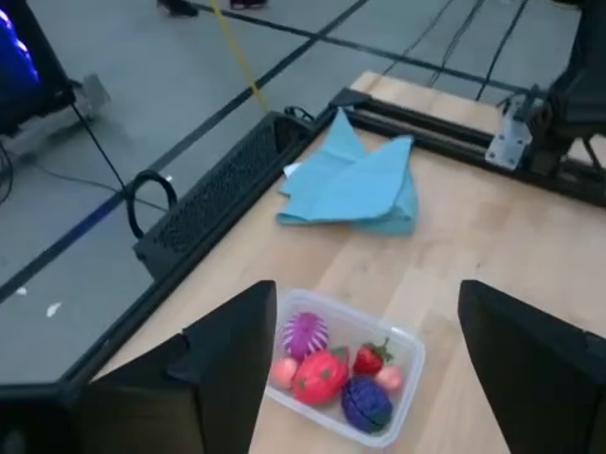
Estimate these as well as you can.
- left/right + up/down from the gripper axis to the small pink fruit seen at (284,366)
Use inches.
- Left by 2.5 inches, down by 9.2 inches.
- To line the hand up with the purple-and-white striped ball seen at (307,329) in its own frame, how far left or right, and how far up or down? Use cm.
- Left by 4.1 centimeters, down by 20.2 centimeters.
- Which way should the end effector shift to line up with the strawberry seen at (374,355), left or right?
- Right.
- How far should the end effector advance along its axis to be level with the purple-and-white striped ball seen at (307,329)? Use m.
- 0.291 meters.
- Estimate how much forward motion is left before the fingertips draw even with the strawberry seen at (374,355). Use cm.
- 27.9 centimeters.
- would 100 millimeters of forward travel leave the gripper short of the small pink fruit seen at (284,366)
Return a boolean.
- True
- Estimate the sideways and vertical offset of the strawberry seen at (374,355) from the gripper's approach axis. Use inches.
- Right by 1.3 inches, down by 8.9 inches.
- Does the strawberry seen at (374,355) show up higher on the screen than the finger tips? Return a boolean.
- False.
